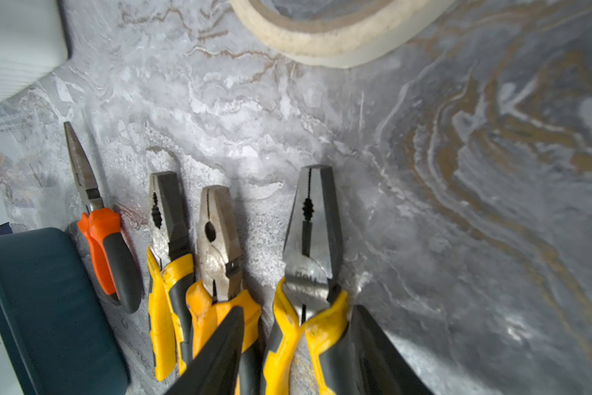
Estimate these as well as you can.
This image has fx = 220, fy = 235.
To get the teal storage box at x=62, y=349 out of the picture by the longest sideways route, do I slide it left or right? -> right
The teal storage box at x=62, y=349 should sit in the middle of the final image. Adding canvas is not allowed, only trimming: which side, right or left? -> right
